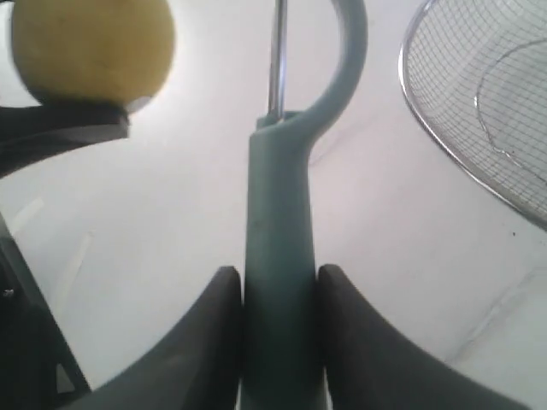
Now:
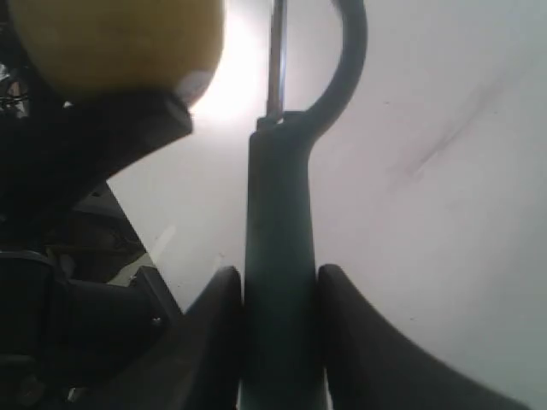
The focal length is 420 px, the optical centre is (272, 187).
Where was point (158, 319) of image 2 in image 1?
[11, 291]
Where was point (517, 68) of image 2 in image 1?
[362, 121]
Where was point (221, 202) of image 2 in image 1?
[99, 184]
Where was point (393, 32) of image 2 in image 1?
hidden
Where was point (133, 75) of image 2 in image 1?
[93, 90]
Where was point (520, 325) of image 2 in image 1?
hidden
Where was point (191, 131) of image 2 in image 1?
[127, 136]
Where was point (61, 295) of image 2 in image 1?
out of view
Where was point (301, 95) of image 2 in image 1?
[194, 99]
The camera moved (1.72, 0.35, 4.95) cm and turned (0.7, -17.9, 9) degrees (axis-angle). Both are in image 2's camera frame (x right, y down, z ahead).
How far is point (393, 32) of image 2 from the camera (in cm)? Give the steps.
Match in image 1: hidden, so can't triangulate
Depth by eye ≈ 35.0 cm
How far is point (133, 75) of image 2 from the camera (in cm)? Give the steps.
Match in image 1: (93, 90)
Lens distortion: small
Without the rotation = (93, 90) rotated by (-0.7, 17.9, -9) degrees = (222, 120)
Shift in x = 222 − 133 = 89 px
Pixels from centre = 222 − 272 = -50 px
Depth = (focal length × move right − pixels from centre × move ahead) ÷ shift = (420 × 1.72 − (-50) × 4.95) ÷ 89 = (722.4 − (-247.5)) ÷ 89 = 969.9 ÷ 89 = 10.9 cm
